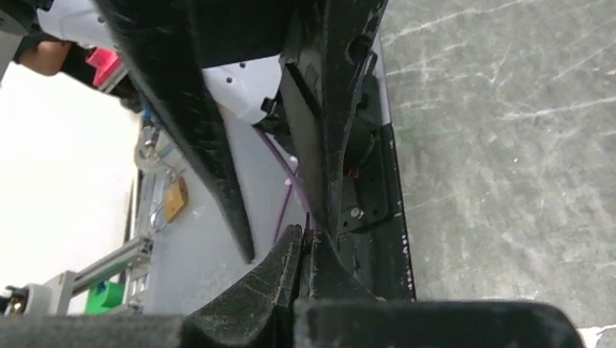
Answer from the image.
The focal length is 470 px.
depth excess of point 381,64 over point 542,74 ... 16 cm
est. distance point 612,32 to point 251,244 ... 38 cm
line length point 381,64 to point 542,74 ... 21 cm
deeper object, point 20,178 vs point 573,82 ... Point 20,178
